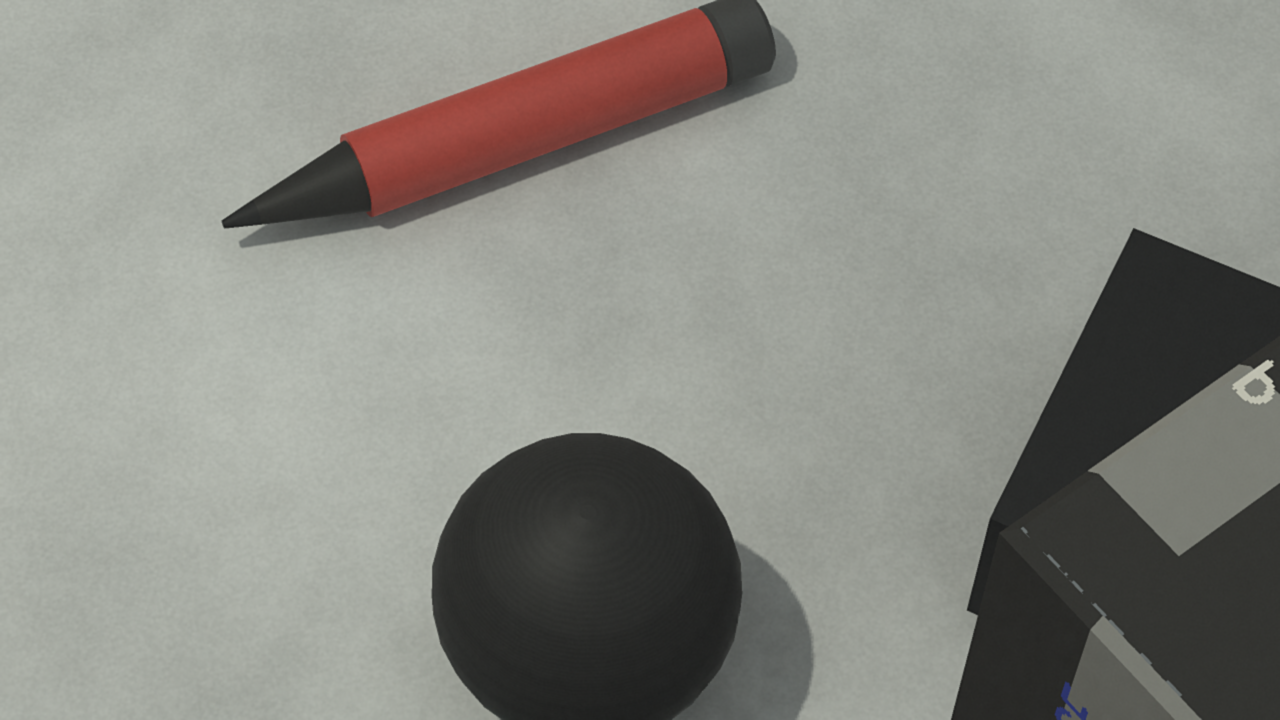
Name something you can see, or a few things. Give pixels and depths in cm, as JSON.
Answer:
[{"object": "ball", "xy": [586, 583], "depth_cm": 36.1}]

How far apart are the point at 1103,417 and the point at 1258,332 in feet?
0.085

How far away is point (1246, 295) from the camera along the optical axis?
400mm

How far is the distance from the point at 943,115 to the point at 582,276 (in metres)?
0.062

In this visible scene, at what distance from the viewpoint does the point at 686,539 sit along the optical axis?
367 mm

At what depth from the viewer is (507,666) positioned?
1.198 feet

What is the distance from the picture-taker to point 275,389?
41.9cm

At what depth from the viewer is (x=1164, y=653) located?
0.166 meters

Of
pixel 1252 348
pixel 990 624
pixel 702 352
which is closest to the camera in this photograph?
pixel 990 624

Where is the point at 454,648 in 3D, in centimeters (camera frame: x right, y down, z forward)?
(-2.3, 3.6, 37.2)

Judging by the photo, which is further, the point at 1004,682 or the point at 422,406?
the point at 422,406

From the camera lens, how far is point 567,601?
0.361 metres

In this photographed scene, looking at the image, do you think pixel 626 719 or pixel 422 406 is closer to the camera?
pixel 626 719

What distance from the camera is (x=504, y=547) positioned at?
1.195 feet

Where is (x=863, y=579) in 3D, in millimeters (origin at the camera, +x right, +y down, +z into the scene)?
(30, 30, 405)

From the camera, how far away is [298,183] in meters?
0.426

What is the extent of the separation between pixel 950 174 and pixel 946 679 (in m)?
0.083

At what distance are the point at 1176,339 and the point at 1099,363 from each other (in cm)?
1.1
